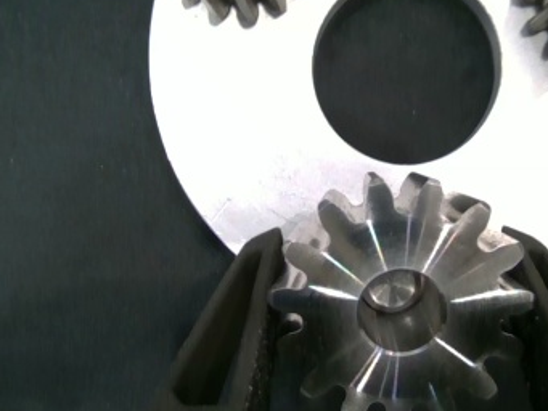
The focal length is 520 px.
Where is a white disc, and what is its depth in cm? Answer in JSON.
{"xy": [547, 161], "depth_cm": 14.1}
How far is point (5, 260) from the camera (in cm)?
15.5
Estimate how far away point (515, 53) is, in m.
0.14
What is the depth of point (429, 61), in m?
0.15
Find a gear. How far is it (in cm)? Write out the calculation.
Position in the image: (396, 289)
Endpoints: (289, 267), (518, 341)
Span in the image = √((518 − 289)² + (341 − 267)²) = 241 px
Physical span ≈ 4.5 cm
Distance = focal length × physical span ÷ span in the image = 520 × 4.5 ÷ 241 = 9.7 cm
